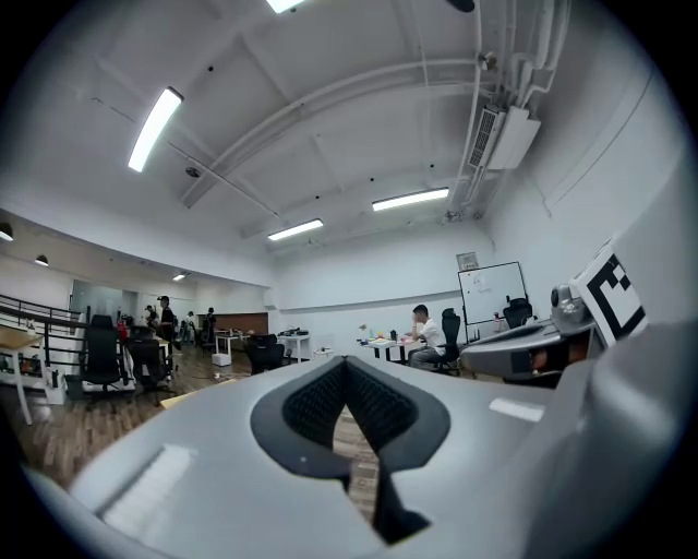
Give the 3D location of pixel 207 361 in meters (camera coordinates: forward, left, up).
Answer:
(3.583, 3.944, -2.453)

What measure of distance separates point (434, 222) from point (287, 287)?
174.60 inches

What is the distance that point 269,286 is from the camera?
4.755 metres

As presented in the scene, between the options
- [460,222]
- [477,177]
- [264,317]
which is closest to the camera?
[477,177]

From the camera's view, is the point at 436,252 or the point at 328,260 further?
the point at 328,260

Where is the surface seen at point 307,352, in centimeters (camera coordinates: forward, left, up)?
(434.5, 108.1, -213.8)

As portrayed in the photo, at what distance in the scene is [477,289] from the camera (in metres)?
2.398

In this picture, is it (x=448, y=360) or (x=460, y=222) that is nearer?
(x=448, y=360)

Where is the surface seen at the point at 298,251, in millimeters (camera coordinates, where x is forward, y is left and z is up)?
(4873, 1432, 762)

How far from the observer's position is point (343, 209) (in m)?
3.446

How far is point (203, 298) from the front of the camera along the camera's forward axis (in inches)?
234.16

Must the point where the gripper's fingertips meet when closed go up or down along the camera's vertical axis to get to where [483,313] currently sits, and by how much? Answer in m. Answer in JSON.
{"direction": "down", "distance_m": 0.585}

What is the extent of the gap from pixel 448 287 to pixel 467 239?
1.245 metres

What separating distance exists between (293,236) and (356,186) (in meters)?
2.266

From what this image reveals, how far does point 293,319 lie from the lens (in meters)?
4.670

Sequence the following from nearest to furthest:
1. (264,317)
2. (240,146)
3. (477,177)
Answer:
(240,146) < (477,177) < (264,317)

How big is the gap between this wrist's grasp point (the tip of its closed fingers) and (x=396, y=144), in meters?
2.922

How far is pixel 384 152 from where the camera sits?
2.180m

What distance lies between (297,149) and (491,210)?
3.988 m

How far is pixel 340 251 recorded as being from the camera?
439.9 cm

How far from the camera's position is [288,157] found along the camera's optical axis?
2182 millimetres

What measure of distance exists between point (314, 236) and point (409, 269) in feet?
8.341

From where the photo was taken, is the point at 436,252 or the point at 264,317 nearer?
the point at 436,252

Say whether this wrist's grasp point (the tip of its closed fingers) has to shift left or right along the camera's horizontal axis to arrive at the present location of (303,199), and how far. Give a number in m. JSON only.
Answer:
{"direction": "left", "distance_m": 0.869}

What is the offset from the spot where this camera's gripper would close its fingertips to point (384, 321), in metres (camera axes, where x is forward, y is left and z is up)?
(3.716, -0.935, -1.031)

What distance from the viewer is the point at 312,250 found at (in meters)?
4.706

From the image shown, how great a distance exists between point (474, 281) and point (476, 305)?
0.417 metres
